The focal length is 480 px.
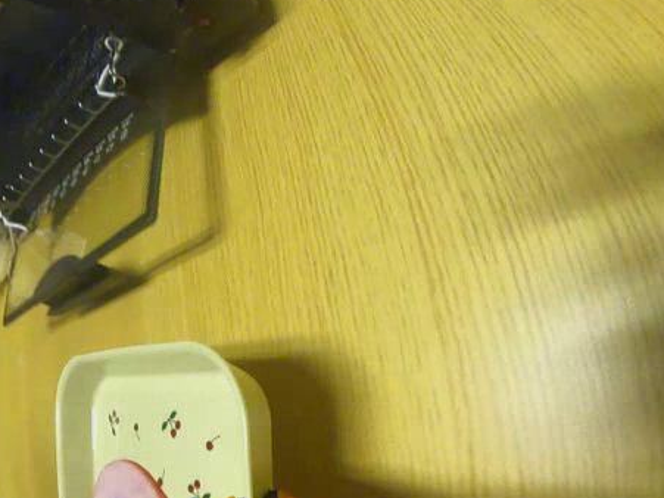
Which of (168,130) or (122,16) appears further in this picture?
(168,130)

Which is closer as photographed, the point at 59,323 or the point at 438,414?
the point at 438,414

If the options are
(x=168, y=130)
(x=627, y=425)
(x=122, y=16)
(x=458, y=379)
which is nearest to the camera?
(x=627, y=425)

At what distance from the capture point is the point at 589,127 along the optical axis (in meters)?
0.148

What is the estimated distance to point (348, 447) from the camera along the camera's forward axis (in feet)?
0.578

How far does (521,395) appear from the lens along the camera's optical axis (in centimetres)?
14.3

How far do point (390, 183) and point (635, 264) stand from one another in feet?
0.341

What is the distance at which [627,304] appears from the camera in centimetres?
13.0

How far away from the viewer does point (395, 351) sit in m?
0.176

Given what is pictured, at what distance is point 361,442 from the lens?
0.569ft

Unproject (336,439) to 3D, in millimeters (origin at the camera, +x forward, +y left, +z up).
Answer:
(180, -4, -88)

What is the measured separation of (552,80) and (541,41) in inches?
0.89

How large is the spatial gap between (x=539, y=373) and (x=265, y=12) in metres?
0.281

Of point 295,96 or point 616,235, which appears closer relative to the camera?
point 616,235

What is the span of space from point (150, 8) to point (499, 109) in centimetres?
18.7

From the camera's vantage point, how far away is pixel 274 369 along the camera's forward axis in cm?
20.9

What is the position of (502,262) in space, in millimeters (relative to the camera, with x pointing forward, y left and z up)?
(160, -61, -4)

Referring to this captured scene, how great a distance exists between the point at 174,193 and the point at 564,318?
0.241 metres

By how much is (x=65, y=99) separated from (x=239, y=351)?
0.767 ft

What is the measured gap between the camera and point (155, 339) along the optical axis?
271 mm

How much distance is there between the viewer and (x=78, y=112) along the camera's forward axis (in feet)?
0.873

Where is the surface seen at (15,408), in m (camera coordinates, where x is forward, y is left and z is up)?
(0.425, 0.363, -0.204)

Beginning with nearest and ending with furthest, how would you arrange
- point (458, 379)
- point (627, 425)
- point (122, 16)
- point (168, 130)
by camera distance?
point (627, 425)
point (458, 379)
point (122, 16)
point (168, 130)
